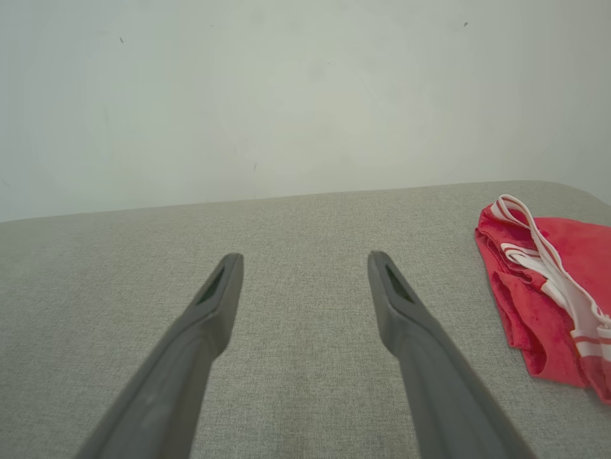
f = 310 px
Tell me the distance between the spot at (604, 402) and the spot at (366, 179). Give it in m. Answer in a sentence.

The distance of the spot at (604, 402) from the spot at (366, 179) is about 0.51 m.

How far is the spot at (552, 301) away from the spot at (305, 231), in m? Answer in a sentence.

Taking depth into account, the spot at (552, 301) and the spot at (305, 231) are 0.23 m apart.

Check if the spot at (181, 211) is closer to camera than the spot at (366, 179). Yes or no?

Yes.

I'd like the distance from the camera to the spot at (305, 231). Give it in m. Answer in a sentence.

Along the camera's viewing axis, the spot at (305, 231) is 0.35 m out.

